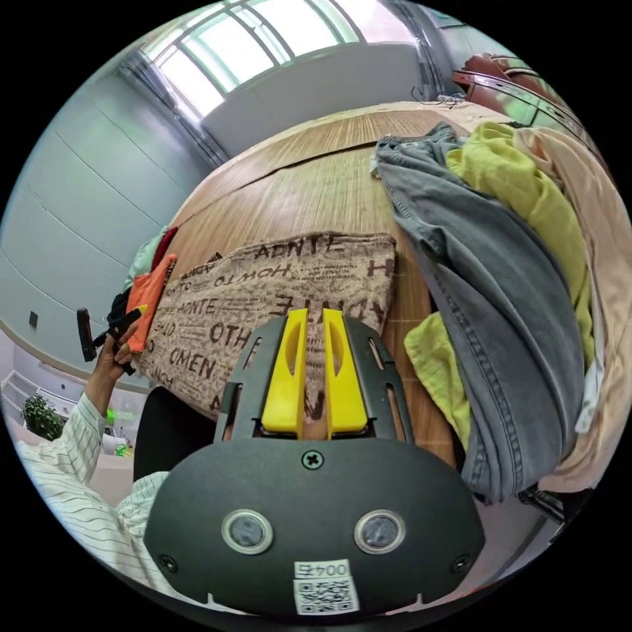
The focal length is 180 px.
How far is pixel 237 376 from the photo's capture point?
0.074 metres

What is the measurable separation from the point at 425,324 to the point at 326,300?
115 mm

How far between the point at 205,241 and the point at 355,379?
60.9 centimetres

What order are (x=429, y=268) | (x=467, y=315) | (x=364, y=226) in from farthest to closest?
1. (x=364, y=226)
2. (x=429, y=268)
3. (x=467, y=315)

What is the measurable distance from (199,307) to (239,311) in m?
0.123

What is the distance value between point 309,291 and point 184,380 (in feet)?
0.837

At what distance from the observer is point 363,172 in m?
0.329

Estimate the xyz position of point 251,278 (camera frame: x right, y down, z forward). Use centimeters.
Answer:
(-11.0, -7.1, 28.7)

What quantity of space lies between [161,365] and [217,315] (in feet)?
0.612

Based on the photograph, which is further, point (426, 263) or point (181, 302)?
point (181, 302)

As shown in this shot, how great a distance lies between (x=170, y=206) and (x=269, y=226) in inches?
70.07

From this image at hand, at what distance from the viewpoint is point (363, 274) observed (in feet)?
0.682

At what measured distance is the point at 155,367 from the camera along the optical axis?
304 mm

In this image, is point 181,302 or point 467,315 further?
point 181,302

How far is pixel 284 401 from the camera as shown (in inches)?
2.62

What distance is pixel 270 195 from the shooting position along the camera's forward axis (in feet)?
1.401

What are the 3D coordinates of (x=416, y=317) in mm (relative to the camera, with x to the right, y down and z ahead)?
(111, -5, 190)

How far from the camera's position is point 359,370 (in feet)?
0.255

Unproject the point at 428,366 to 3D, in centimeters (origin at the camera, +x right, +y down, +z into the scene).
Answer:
(11.0, 4.5, 16.2)

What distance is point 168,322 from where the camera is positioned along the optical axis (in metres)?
0.356

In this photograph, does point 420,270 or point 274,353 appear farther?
point 420,270

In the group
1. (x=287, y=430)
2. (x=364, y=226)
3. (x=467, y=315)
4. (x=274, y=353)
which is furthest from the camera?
(x=364, y=226)

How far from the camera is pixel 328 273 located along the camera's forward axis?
0.231 metres
